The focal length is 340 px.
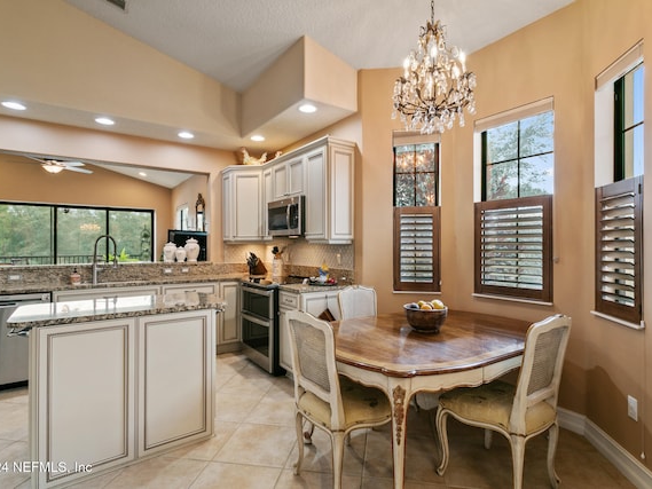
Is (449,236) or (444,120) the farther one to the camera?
(449,236)

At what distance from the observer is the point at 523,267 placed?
2.81 m

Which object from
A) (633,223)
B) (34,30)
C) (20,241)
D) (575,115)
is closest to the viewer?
(633,223)

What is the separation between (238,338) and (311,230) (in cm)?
181

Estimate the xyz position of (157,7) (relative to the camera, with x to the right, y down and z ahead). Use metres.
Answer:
(-1.59, -2.24, 3.25)

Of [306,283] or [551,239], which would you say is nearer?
[551,239]

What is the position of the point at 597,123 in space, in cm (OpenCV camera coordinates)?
(191, -85, 235)

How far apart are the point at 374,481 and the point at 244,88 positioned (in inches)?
172

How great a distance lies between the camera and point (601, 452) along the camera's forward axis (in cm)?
224

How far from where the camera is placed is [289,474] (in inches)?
80.9

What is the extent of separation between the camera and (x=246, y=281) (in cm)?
420

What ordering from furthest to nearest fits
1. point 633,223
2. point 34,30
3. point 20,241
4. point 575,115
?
point 20,241, point 34,30, point 575,115, point 633,223

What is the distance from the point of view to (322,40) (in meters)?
3.34

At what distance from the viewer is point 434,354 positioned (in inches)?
71.7

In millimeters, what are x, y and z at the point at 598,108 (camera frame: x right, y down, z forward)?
(1916, -957, 2347)

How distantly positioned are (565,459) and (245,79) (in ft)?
15.4

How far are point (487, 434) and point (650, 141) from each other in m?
2.05

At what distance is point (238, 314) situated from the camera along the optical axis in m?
4.45

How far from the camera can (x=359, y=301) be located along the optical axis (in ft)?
9.69

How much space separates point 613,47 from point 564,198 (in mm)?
1016

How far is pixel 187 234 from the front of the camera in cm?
502

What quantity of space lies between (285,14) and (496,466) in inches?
152

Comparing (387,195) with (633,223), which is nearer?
(633,223)
